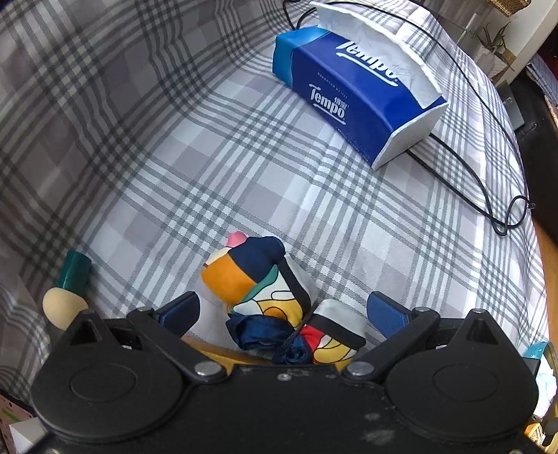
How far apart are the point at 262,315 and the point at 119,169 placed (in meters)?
0.169

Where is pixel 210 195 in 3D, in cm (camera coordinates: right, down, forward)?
(-5.8, -2.7, 19.5)

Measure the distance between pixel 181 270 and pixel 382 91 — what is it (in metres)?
0.207

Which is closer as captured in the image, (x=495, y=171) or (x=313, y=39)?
(x=313, y=39)

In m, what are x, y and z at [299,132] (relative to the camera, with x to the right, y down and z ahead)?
(0.013, -0.090, 0.229)

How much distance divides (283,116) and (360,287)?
16.8cm

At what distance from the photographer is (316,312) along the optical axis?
0.135m

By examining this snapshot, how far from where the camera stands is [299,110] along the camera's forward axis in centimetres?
24.0

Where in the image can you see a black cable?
(486, 197)

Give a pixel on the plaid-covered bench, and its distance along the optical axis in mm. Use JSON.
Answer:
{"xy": [216, 168], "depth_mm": 204}

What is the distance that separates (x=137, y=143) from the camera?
0.632 feet

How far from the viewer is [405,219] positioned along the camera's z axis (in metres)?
0.210

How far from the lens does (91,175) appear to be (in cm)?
16.4

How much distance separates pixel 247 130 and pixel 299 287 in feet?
0.501

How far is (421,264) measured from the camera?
0.647 feet

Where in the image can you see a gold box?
(223, 353)

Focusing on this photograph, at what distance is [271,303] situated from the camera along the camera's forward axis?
0.131 meters

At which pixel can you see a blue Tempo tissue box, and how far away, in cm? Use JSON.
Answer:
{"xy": [356, 91], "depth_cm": 18.2}

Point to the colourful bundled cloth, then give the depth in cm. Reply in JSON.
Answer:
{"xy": [265, 297], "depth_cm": 13.2}

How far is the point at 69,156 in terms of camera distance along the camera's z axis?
0.445ft

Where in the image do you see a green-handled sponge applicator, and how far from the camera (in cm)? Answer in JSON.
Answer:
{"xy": [68, 290], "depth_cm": 13.2}

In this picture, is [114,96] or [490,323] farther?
[114,96]

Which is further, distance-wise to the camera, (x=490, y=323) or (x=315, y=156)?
(x=315, y=156)
